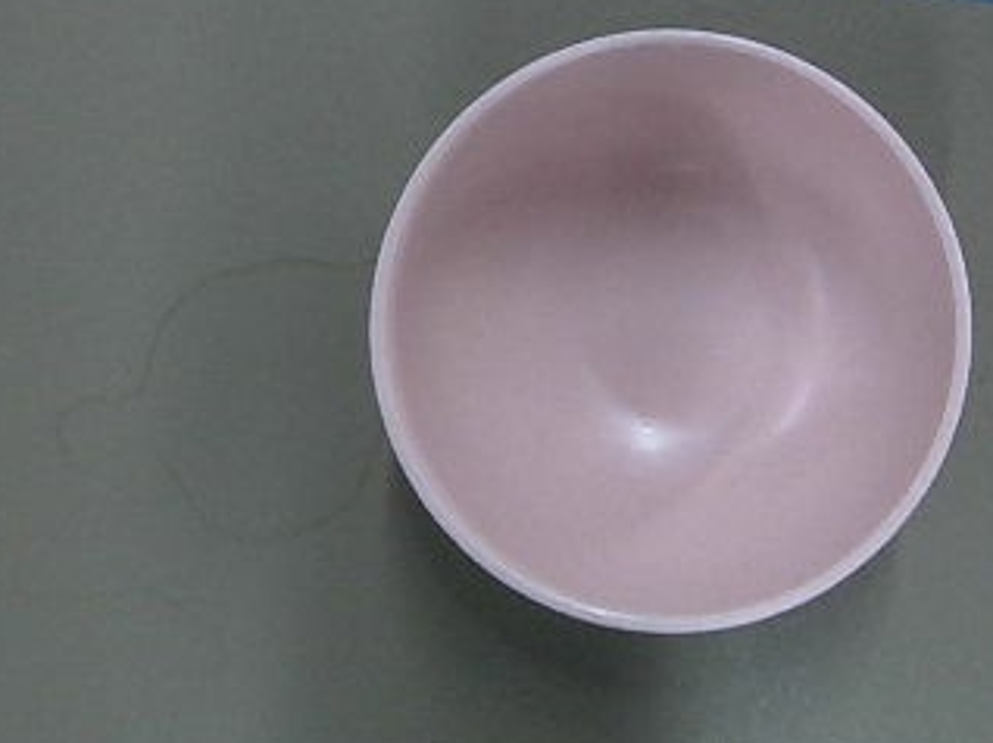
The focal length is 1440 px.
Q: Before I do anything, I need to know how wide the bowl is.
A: About 0.121 meters
